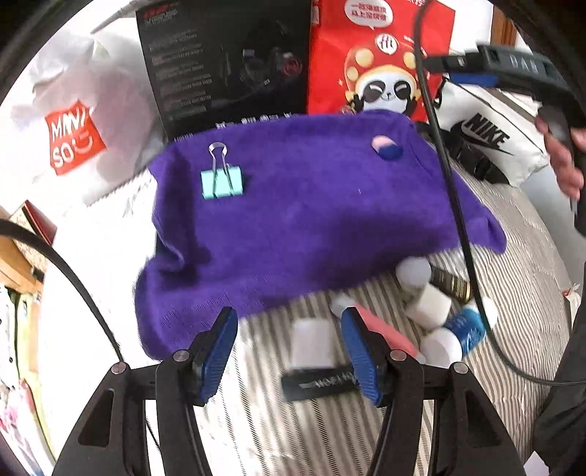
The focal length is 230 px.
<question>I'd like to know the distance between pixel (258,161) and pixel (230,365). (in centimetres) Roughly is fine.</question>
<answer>~22 cm.</answer>
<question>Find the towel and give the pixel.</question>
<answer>(311,219)</answer>
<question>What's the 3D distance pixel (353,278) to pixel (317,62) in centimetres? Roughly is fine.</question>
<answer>~27 cm.</answer>
